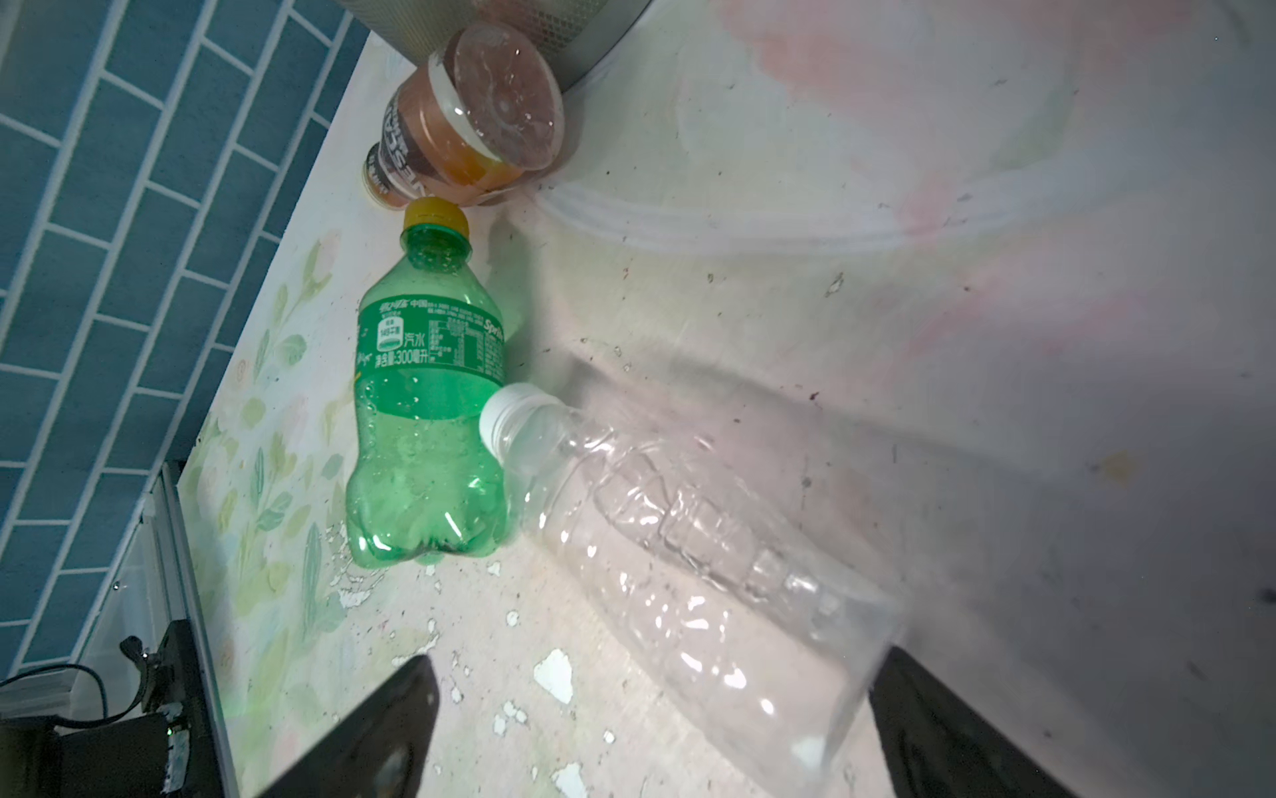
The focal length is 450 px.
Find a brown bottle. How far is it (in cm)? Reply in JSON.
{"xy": [472, 123], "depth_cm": 18.8}
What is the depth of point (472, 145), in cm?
19.4
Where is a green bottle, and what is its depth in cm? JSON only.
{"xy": [427, 480], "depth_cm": 17.3}
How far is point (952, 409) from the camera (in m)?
0.13
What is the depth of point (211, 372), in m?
0.49
